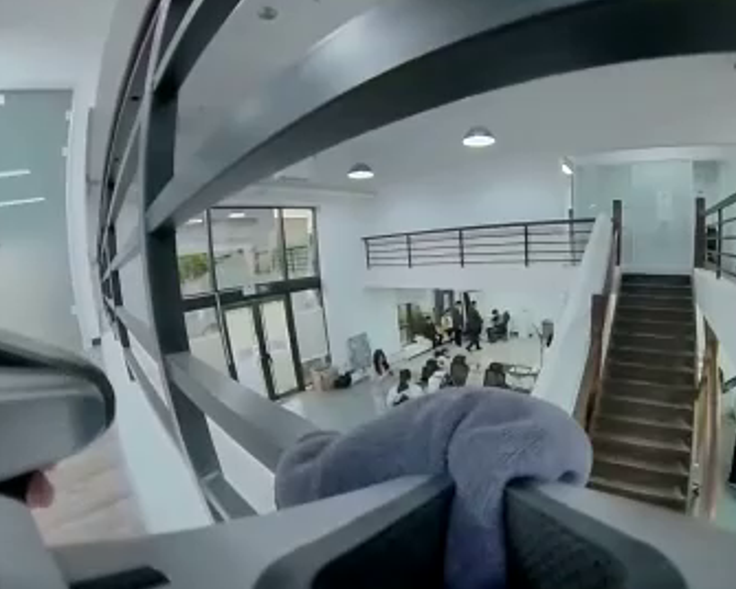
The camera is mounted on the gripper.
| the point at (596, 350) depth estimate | 3.40 metres. |
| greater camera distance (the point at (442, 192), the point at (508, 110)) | The point at (442, 192). |
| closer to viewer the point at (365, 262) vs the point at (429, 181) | The point at (429, 181). |
